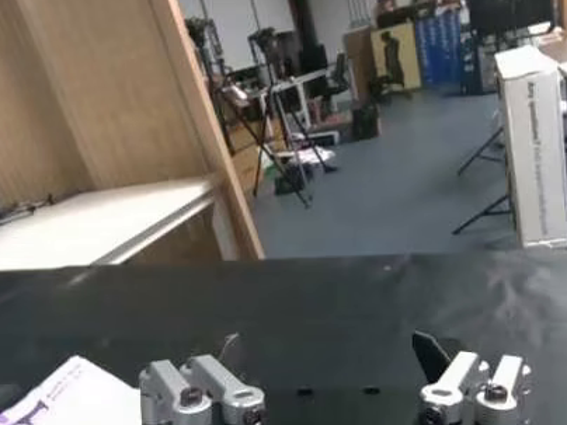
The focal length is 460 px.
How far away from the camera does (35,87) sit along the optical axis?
1843 millimetres

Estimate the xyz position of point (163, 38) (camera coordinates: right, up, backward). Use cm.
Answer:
(-38.8, 56.5, -155.3)

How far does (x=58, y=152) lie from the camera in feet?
6.267

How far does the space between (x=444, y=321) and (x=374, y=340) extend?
0.067m

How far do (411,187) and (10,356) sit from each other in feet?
9.680

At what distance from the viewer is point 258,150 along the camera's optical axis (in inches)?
168.24

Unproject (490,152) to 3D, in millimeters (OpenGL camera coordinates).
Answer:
(1599, 463, -3505)

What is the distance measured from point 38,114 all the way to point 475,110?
4.370 metres

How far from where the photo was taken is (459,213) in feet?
8.588

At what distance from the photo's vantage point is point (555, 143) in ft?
3.461

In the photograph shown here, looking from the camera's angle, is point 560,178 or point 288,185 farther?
point 288,185

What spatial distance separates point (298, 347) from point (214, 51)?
3329mm

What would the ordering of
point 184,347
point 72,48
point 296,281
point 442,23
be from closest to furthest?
1. point 184,347
2. point 296,281
3. point 72,48
4. point 442,23

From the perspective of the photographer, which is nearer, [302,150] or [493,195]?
[493,195]

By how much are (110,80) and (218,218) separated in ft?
2.284

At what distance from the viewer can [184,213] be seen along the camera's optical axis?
48.38 inches

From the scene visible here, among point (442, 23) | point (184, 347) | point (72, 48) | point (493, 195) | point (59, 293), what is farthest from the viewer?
point (442, 23)

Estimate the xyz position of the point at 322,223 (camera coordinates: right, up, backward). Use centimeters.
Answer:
(26.2, -7.8, -307.9)

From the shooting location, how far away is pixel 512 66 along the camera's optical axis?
1.182 meters

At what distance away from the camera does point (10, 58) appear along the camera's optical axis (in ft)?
6.032

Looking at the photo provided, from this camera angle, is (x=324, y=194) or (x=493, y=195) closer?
(x=493, y=195)

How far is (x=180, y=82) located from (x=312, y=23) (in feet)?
16.250

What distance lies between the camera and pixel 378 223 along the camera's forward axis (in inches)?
111.00
